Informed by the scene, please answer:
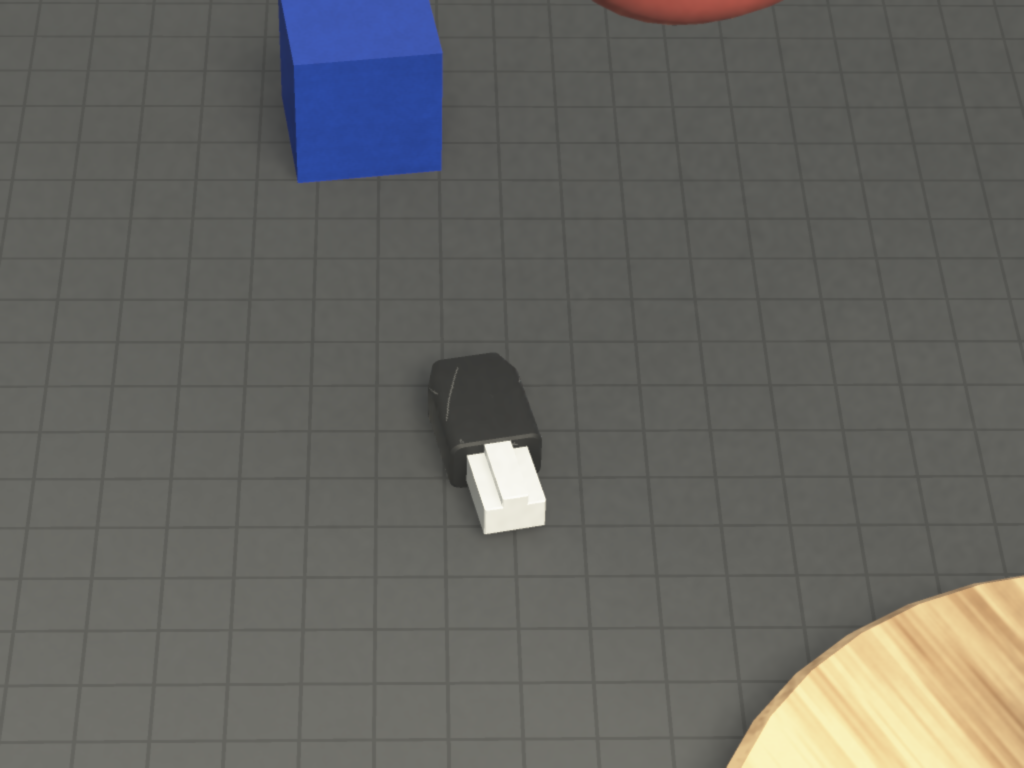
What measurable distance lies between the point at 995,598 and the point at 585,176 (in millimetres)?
153

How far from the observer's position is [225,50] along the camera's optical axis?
0.646m

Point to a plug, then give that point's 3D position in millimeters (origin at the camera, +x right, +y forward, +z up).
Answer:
(488, 438), at (-4, 539, -10)

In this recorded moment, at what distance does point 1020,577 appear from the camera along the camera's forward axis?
0.513 m

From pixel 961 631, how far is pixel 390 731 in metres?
0.101

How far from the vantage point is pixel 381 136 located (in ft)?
1.992

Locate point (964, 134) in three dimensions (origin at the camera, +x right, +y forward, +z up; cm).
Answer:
(9.9, 63.0, 5.5)

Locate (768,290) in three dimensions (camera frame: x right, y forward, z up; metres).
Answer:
(0.053, 0.590, 0.019)

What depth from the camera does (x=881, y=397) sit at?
567 millimetres

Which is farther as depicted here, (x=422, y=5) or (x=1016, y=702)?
(x=422, y=5)

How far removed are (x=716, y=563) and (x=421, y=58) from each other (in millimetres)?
132

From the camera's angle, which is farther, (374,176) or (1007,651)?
(374,176)

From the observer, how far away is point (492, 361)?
0.555 m

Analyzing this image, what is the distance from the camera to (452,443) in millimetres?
538

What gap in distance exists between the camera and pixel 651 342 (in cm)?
57.7

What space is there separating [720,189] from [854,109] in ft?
0.141

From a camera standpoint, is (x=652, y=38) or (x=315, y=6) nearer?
(x=315, y=6)

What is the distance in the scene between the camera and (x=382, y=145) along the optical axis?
1.998 feet
